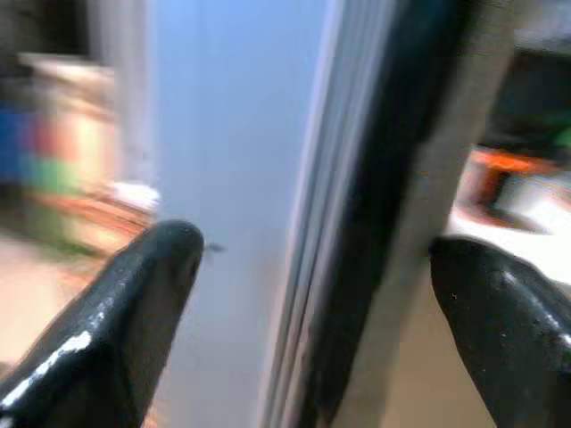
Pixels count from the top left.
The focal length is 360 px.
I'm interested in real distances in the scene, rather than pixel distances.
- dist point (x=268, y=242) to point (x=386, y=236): 1.4 inches
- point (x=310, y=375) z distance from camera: 4.2 inches
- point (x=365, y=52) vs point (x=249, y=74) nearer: point (x=365, y=52)
